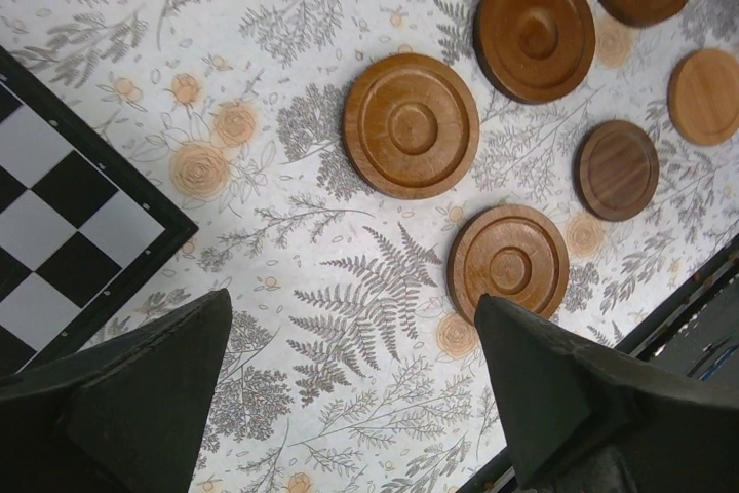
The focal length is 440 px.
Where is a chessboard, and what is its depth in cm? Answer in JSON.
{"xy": [55, 230], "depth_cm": 26.8}
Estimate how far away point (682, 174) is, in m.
0.417
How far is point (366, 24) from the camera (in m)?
0.329
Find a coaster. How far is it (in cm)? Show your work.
Location: (412, 122)
Opposite edges: (411, 53), (411, 198)
Size in the image = 198 - 53 = 145 px
Real size ≈ 10.8 cm
Distance = focal length · real size / size in the image = 440 · 10.8 / 145 = 32.8 cm
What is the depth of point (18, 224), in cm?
26.2
